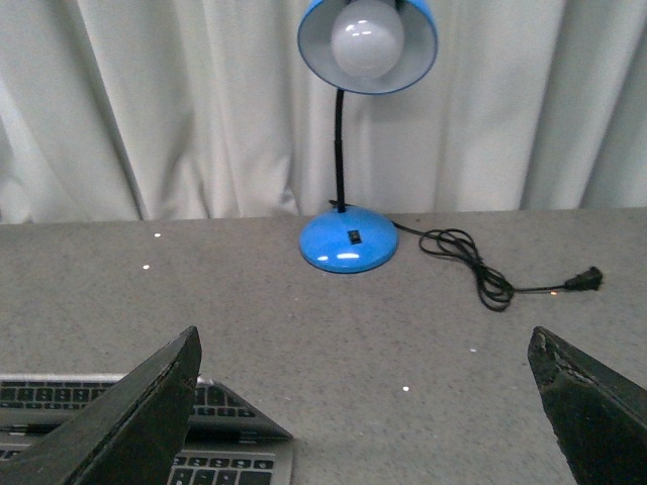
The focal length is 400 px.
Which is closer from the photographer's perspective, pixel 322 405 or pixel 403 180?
pixel 322 405

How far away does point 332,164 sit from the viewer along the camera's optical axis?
23.35 inches

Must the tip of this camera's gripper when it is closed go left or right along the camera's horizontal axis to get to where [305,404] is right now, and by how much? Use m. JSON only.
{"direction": "left", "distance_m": 0.025}

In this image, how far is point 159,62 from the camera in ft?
1.74

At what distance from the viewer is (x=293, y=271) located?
0.55 m

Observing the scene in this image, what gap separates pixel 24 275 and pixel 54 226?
0.424ft

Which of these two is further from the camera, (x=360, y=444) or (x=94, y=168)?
(x=94, y=168)

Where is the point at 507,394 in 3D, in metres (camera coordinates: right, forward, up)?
(0.173, 0.375, -0.138)

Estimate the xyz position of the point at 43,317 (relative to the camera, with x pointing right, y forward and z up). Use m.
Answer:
(-0.363, 0.517, -0.091)

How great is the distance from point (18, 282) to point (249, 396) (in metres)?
0.42

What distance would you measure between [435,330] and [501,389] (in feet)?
0.29

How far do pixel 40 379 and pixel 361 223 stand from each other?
431 mm

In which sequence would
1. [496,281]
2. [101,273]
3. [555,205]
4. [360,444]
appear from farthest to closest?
[555,205] > [101,273] > [496,281] > [360,444]

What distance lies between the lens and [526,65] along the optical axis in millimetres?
488

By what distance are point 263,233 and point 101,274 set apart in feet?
0.79

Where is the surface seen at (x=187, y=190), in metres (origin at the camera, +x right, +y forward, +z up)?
(-0.224, 0.660, 0.094)

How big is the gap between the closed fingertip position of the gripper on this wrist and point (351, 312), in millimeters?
382

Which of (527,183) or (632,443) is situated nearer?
(632,443)

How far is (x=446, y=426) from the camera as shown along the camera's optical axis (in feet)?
1.17

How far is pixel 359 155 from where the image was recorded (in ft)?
1.89

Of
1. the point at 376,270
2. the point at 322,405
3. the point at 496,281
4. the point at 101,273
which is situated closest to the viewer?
the point at 322,405

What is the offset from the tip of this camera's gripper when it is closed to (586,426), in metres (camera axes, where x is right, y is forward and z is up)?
(0.045, -0.020, -0.014)

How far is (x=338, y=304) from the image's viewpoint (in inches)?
19.31

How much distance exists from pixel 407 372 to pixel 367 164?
307 mm

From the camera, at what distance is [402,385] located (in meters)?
0.39

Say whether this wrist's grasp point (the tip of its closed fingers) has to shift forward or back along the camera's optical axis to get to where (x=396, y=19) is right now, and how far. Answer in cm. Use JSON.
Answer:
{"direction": "forward", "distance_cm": 21.7}

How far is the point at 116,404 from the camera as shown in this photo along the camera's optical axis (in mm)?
71
